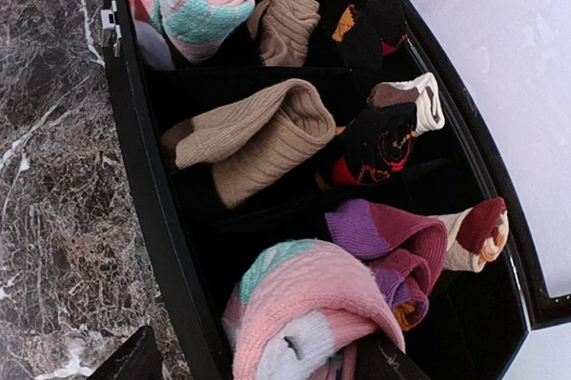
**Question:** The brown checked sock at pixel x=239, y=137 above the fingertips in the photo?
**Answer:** yes

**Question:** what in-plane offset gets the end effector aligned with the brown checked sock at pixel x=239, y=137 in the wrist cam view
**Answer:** left by 0.3 inches, then up by 1.8 inches

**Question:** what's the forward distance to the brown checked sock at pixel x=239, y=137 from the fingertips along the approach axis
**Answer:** 2.6 inches

